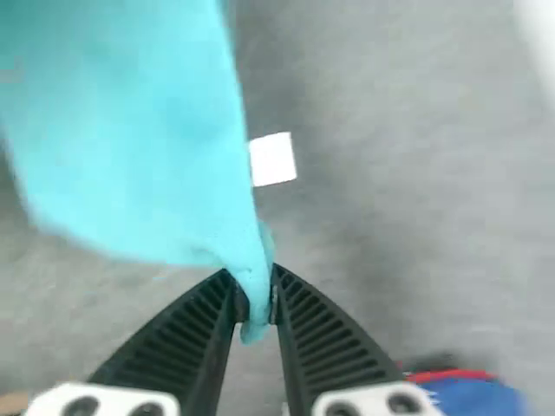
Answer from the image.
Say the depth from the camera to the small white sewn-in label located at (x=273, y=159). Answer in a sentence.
The small white sewn-in label located at (x=273, y=159) appears at a camera distance of 315 millimeters.
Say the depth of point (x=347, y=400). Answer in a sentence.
Point (x=347, y=400) appears at a camera distance of 74 millimeters.
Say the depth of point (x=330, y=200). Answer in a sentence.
Point (x=330, y=200) appears at a camera distance of 331 millimeters.
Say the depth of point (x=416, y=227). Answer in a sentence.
Point (x=416, y=227) appears at a camera distance of 357 millimeters.
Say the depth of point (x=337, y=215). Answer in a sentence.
Point (x=337, y=215) appears at a camera distance of 333 millimeters.
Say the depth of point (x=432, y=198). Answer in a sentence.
Point (x=432, y=198) appears at a camera distance of 361 millimeters.
